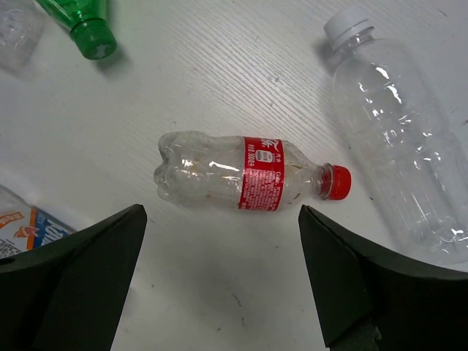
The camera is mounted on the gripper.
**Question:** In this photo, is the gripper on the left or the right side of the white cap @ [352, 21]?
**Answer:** Left

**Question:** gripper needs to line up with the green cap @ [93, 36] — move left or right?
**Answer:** Left

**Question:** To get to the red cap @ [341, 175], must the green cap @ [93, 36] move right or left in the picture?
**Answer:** Right

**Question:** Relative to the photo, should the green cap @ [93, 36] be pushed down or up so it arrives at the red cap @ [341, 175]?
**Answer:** Down

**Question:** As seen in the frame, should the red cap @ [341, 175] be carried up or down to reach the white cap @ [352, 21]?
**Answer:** Up

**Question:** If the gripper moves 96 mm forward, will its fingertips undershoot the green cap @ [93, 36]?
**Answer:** Yes

